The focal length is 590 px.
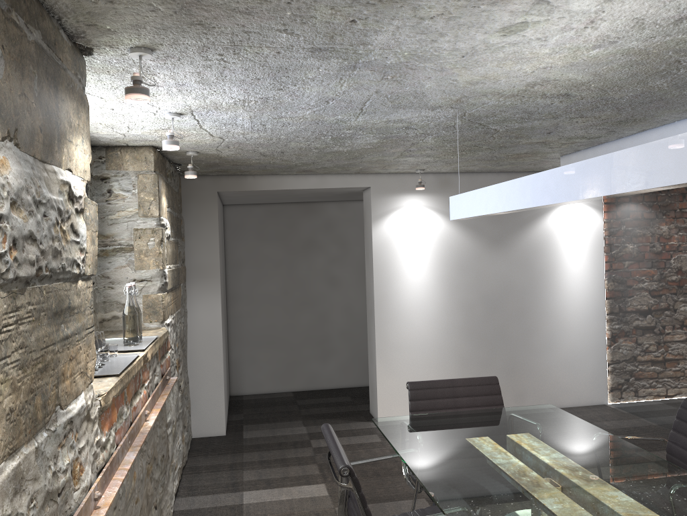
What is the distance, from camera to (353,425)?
508 cm

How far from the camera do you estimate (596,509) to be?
1.77m

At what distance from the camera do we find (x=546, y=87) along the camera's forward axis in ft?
8.11

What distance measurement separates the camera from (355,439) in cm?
472

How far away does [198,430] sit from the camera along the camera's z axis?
489 cm

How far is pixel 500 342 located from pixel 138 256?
129 inches

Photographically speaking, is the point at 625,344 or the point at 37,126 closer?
the point at 37,126

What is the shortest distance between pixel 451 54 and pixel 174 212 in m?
2.76

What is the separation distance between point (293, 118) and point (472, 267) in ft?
9.35

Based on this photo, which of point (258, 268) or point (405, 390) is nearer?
point (405, 390)

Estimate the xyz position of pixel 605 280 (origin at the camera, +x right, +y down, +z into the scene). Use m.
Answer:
(2.41, 0.21, 5.47)

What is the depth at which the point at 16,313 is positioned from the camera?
1.25m

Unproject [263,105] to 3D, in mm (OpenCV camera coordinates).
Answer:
(-352, -673, 2635)

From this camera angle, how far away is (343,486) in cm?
191

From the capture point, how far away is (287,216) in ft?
20.8

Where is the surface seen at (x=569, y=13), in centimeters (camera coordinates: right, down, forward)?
(64, -69, 169)

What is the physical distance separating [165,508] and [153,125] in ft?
6.67

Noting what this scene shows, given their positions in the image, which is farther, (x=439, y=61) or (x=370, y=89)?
(x=370, y=89)

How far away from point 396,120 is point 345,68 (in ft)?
3.07

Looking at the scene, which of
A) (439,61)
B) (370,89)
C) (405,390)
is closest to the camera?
(439,61)

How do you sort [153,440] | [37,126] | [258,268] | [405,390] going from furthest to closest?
[258,268] > [405,390] > [153,440] > [37,126]

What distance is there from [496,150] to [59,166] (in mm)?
3143

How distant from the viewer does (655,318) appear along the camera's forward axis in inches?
190
